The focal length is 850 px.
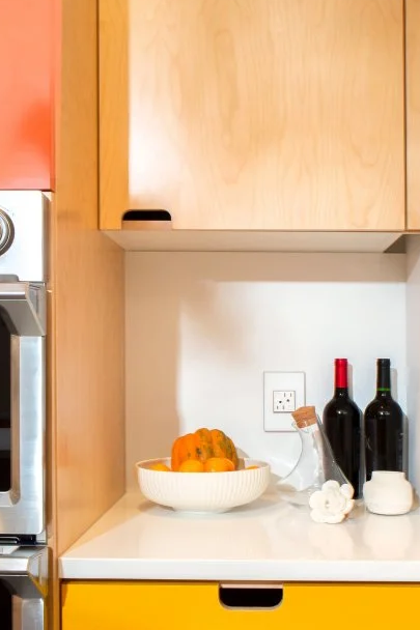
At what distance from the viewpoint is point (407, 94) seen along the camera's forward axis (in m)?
1.55

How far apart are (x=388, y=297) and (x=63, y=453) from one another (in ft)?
2.79

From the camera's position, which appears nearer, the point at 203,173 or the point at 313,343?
the point at 203,173

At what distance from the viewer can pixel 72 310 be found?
4.47 ft

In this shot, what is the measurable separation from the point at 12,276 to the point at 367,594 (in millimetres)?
682

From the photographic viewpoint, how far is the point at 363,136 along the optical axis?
5.06ft

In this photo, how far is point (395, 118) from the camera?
5.06ft

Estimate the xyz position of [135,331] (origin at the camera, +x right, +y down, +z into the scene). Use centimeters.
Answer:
(-16, 3, 185)

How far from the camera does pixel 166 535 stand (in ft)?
4.61

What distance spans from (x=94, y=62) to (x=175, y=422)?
0.76 metres

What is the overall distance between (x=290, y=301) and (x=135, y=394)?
392mm

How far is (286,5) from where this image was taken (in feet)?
5.08

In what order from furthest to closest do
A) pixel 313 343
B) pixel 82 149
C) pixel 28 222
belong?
pixel 313 343 > pixel 82 149 > pixel 28 222

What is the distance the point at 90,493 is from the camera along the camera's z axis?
1.48 meters

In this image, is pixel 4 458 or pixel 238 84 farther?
pixel 238 84

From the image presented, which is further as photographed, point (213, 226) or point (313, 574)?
point (213, 226)

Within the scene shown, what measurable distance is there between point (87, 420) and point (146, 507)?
11.1 inches

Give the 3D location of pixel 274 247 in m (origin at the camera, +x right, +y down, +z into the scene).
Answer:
(0.13, -0.14, 1.76)

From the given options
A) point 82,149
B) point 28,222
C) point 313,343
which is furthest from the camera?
point 313,343

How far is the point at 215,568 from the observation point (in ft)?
4.03

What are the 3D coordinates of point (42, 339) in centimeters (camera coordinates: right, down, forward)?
(-24, 3, 121)

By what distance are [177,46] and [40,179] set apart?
0.48 m

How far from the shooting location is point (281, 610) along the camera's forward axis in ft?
4.05
